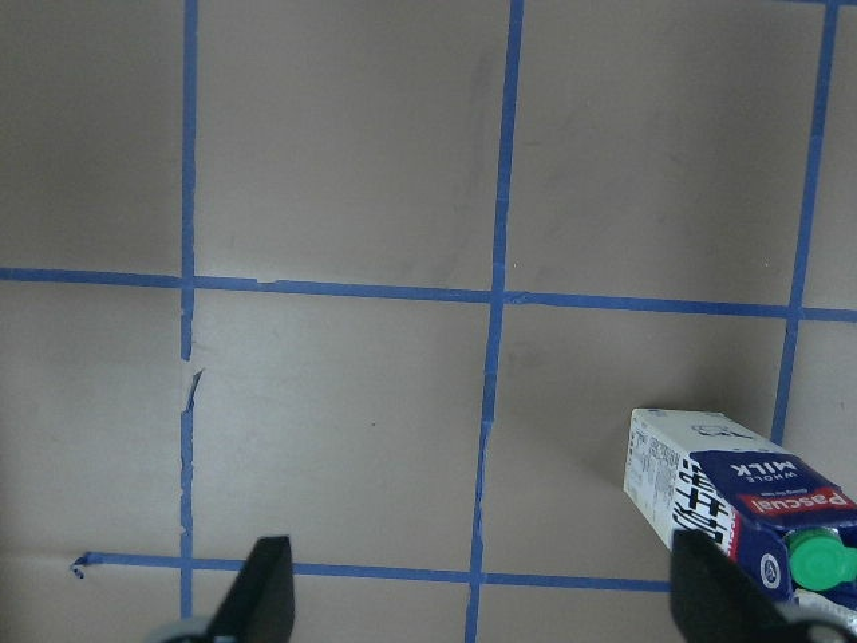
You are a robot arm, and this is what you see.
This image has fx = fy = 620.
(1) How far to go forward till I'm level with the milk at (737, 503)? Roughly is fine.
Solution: 18 centimeters
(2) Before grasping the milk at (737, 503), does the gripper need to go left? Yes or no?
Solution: No
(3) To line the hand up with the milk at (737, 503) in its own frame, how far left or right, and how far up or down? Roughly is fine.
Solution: 16 centimeters right, 6 centimeters down
